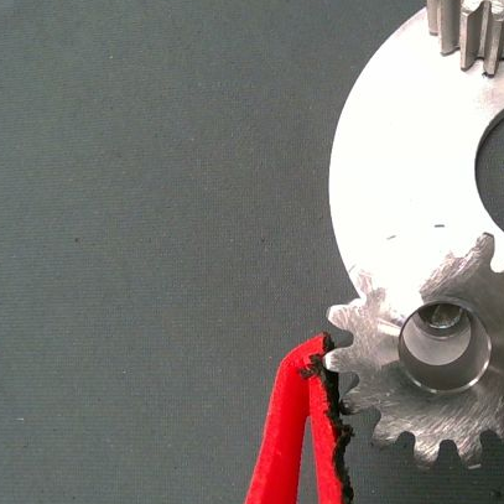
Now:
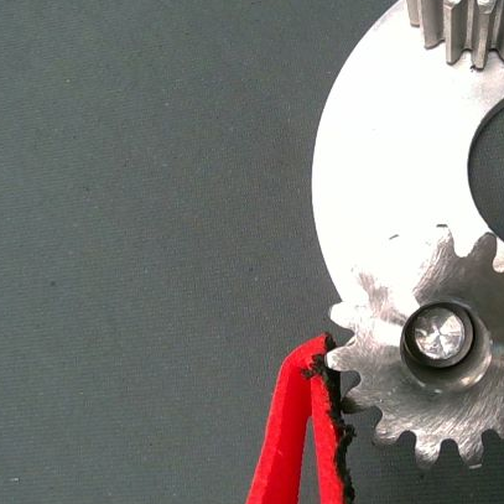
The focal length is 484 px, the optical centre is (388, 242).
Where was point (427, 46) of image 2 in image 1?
[444, 53]
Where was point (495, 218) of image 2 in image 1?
[496, 211]
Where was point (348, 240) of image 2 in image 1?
[358, 218]
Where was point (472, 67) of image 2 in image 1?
[484, 73]
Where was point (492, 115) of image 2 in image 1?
[500, 119]
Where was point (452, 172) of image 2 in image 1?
[460, 163]
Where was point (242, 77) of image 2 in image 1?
[271, 65]
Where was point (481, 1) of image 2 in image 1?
[495, 10]
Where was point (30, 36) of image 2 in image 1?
[80, 16]
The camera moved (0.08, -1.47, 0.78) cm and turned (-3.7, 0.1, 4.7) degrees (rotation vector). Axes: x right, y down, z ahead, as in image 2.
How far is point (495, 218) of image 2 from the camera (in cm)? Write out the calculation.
In image 1: (496, 211)
Lens distortion: small
With the camera's turn undone = (496, 211) rotated by (3.7, -0.1, -4.7) degrees = (492, 171)
Shift in y = 171 − 218 = -47 px
Pixels from centre = 171 − 242 = -71 px
Depth = (focal length × move down − pixels from centre × move ahead) ÷ shift = (484 × (-1.47) − (-71) × 0.78) ÷ (-47) = (-711.48 − (-55.38)) ÷ (-47) = -656.1 ÷ (-47) = 14.0 cm
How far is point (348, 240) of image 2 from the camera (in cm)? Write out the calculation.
In image 1: (358, 218)
Lens distortion: small
With the camera's turn undone = (358, 218) rotated by (3.7, -0.1, -4.7) degrees = (354, 189)
Shift in y = 189 − 240 = -51 px
Pixels from centre = 189 − 242 = -53 px
Depth = (focal length × move down − pixels from centre × move ahead) ÷ shift = (484 × (-1.47) − (-53) × 0.78) ÷ (-51) = (-711.48 − (-41.34)) ÷ (-51) = -670.14 ÷ (-51) = 13.1 cm
